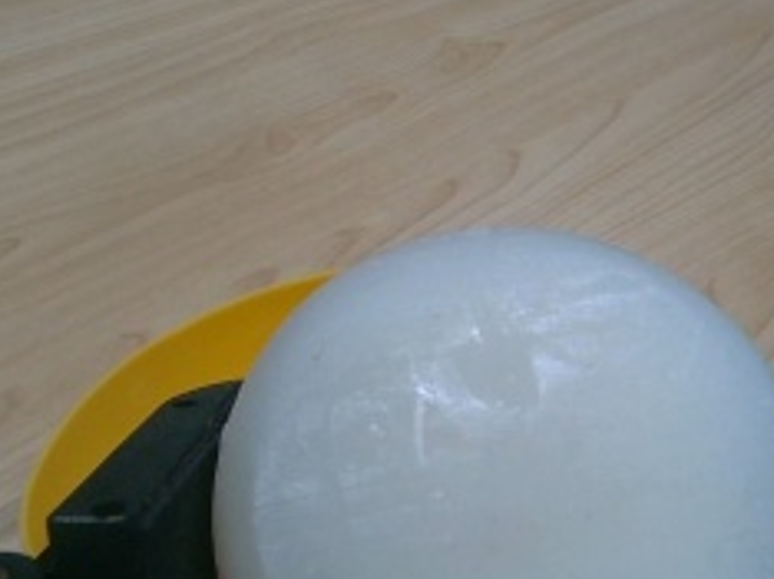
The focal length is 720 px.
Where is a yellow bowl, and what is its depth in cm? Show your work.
Pixel: (206, 352)
Opposite edges: (22, 508), (279, 285)
Span in pixels = sqrt((279 - 22)**2 + (508 - 285)**2) = 340 px
True span ~ 7.7 cm
Depth = focal length * true span / span in pixels = 720 * 7.7 / 340 = 16.3 cm
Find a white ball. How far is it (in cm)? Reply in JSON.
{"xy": [520, 521], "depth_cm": 6.4}
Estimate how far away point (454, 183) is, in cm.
28.8
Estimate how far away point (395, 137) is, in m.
0.300
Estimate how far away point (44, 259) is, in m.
0.251
